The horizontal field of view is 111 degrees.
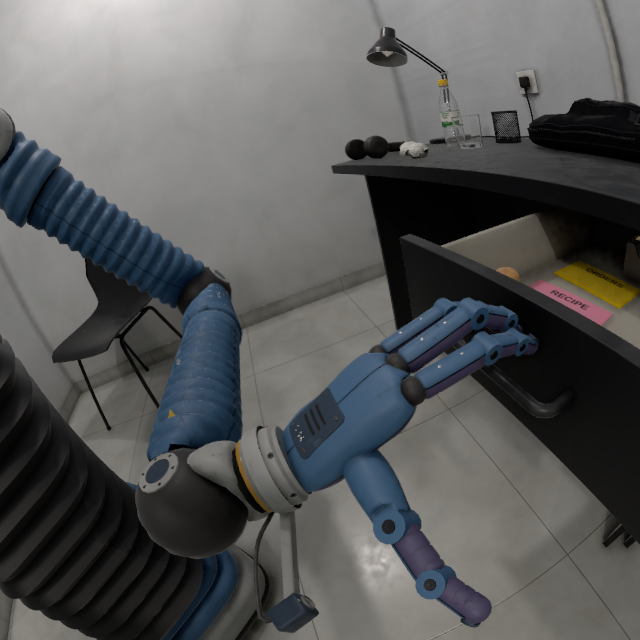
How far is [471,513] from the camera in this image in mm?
674

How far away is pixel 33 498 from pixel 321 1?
2.109m

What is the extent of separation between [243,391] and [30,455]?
109.8cm

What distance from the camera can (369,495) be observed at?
0.162 metres

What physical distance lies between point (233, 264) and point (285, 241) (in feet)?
0.984

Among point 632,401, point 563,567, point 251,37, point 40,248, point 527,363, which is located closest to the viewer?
point 632,401

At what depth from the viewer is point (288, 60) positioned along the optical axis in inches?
50.19

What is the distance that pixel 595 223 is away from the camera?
424 millimetres

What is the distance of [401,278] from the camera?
1314 millimetres

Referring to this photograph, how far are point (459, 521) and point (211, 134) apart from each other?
5.862 feet

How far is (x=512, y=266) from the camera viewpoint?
0.408m

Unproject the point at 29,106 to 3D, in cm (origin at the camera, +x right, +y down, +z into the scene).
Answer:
(-149.3, -109.7, 95.8)

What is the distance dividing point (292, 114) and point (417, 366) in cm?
162.1

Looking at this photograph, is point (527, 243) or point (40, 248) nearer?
point (527, 243)

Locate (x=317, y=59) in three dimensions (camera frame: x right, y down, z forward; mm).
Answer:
(-13, -1316, 1303)

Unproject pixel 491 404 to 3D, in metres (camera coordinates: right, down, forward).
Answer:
(0.555, 0.274, 0.945)

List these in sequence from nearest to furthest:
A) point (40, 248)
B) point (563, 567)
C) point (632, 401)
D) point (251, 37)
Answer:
point (632, 401)
point (563, 567)
point (251, 37)
point (40, 248)

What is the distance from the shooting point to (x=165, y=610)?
1.287ft

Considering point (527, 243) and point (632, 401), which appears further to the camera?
point (527, 243)

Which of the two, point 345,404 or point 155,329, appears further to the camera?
point 155,329

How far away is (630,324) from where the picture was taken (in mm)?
270

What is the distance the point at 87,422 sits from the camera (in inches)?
56.45

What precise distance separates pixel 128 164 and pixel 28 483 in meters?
1.522
